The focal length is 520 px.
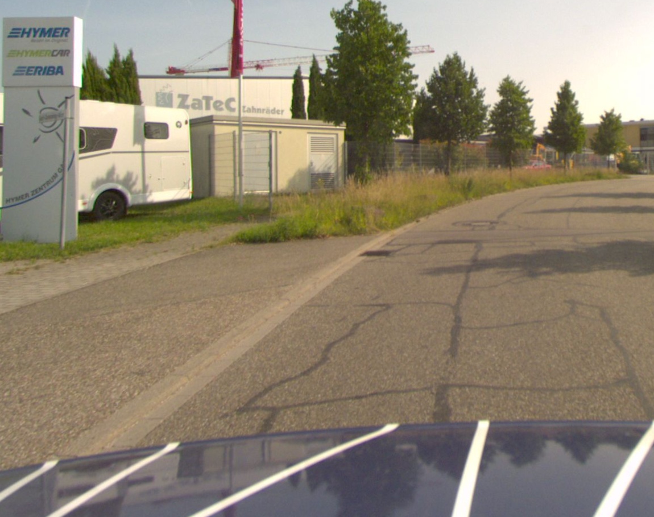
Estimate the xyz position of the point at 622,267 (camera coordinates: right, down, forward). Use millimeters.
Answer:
(4402, 239, 7073)

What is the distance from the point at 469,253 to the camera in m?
8.81

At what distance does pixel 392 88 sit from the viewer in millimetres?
12042

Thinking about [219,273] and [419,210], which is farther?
[419,210]

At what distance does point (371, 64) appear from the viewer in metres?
12.7

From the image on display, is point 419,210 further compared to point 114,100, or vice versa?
point 114,100

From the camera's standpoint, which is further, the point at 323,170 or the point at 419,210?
the point at 323,170

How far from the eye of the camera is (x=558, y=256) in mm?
8107

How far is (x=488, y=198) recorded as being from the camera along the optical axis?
63.4 feet

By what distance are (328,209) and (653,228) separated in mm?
7664

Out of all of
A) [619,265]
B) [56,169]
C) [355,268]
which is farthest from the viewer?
[56,169]

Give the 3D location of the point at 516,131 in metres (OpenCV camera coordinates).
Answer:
(9.45, -6.19, 24.27)

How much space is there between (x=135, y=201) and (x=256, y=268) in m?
6.72

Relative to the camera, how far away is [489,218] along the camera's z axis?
13.3 m

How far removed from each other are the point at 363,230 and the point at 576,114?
83.7 feet

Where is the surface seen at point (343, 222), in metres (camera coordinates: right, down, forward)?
(0.46, -0.79, 11.73)

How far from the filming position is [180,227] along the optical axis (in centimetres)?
1245

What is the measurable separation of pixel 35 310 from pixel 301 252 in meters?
3.90

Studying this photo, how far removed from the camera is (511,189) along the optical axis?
2273cm

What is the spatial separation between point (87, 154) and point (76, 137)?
247 cm

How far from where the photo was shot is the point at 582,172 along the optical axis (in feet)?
107

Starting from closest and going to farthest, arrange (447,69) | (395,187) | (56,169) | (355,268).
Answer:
(355,268) < (56,169) < (395,187) < (447,69)

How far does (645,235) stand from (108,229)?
11550mm
